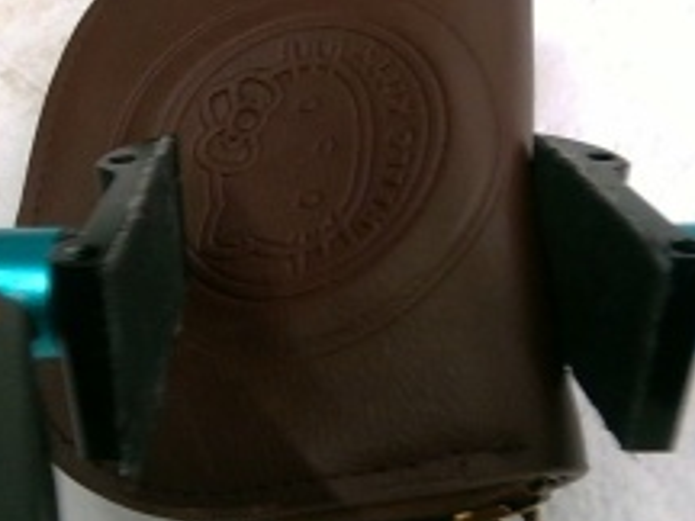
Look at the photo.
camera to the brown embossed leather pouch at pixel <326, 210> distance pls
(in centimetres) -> 9.6
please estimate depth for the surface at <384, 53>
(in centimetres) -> 10.5
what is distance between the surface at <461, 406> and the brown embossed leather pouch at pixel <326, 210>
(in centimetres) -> 3.1
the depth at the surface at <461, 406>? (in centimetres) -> 8.5
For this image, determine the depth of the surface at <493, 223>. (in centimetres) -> 9.3
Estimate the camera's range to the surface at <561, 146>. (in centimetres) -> 10.0
